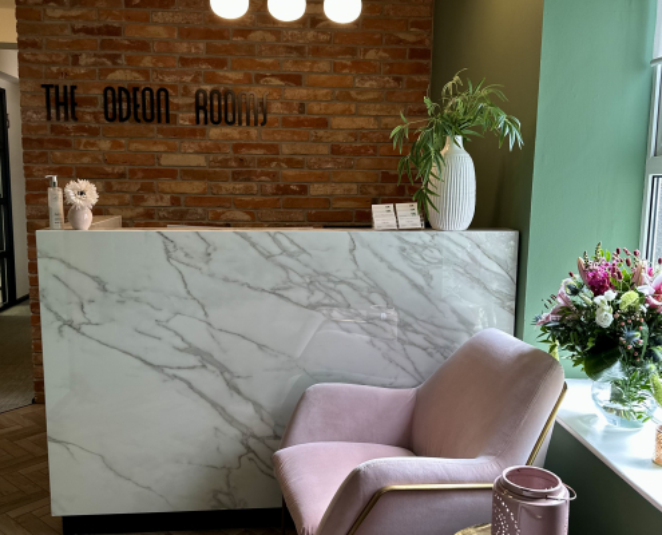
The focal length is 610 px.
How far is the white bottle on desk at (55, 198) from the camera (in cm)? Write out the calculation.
Opposite edges: (53, 174), (57, 229)
Actual size ≈ 18.2 cm
Apparent size = sqrt((57 - 53)^2 + (229 - 174)^2) = 55 px
Distance = focal length * actual size / apparent size = 610 * 18.2 / 55 = 201.9 cm
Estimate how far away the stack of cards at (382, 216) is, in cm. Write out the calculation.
Opposite edges: (384, 203), (384, 229)
Actual size ≈ 9.3 cm
Apparent size = 229 - 203 = 26 px
Distance = focal length * actual size / apparent size = 610 * 9.3 / 26 = 218.2 cm
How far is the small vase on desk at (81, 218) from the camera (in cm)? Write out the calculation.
Opposite edges: (67, 217), (92, 217)
Actual size ≈ 8.4 cm
Apparent size = 92 - 67 = 25 px
Distance = focal length * actual size / apparent size = 610 * 8.4 / 25 = 205.0 cm
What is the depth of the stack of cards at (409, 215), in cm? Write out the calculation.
Opposite edges: (396, 218), (421, 218)
Actual size ≈ 9.0 cm
Apparent size = 421 - 396 = 25 px
Distance = focal length * actual size / apparent size = 610 * 9.0 / 25 = 219.6 cm
